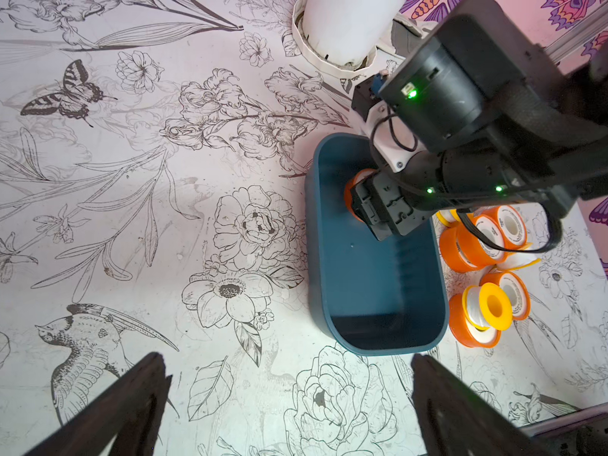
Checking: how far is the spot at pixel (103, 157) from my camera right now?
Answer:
281 millimeters
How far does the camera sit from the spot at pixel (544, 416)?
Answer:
402 millimeters
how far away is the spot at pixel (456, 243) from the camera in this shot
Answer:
405 millimeters
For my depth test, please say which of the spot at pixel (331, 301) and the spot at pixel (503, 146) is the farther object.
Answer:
the spot at pixel (331, 301)
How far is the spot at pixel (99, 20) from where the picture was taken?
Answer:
326 millimeters
